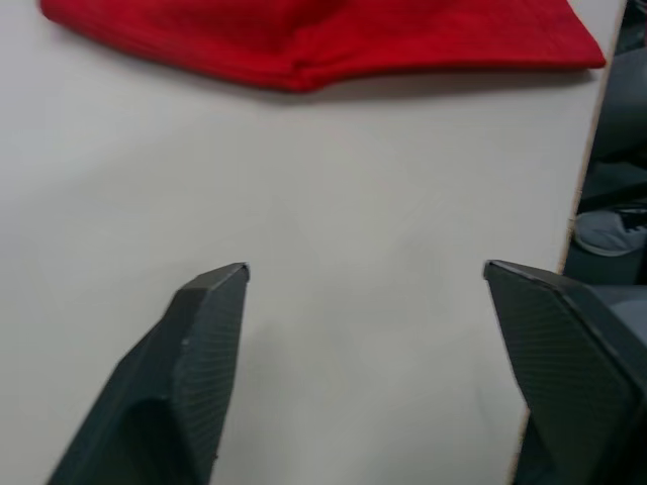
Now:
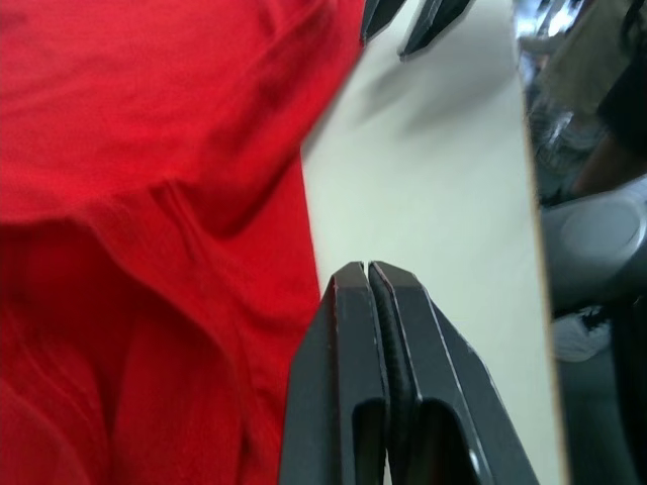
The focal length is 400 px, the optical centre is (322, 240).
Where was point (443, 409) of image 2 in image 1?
on the gripper
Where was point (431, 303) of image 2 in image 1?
on the gripper
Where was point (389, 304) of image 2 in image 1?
on the gripper
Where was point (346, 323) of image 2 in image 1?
on the gripper
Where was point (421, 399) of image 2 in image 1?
on the gripper
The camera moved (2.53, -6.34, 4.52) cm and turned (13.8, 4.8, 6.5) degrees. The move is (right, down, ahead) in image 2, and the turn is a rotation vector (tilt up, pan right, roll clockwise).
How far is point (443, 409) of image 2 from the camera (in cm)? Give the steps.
Same point in image 1: it moves with the camera, so can't triangulate
Estimated depth ≈ 5.7 cm
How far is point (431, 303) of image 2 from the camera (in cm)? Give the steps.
Same point in image 1: it moves with the camera, so can't triangulate
Estimated depth ≈ 7.3 cm
